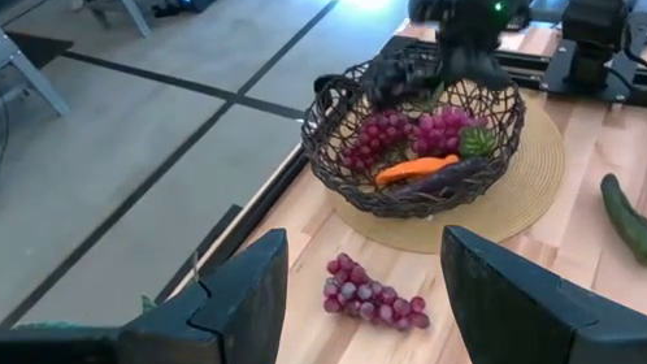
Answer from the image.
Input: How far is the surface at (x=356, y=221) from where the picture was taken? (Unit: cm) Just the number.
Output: 62.5
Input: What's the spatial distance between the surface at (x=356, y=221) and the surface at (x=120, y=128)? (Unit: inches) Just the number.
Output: 89.9
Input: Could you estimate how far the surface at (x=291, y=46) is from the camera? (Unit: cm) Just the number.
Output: 266.7
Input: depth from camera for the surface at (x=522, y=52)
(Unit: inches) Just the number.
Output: 30.6
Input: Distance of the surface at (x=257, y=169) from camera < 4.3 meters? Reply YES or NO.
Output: YES
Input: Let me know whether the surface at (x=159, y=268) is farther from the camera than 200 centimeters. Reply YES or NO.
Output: NO
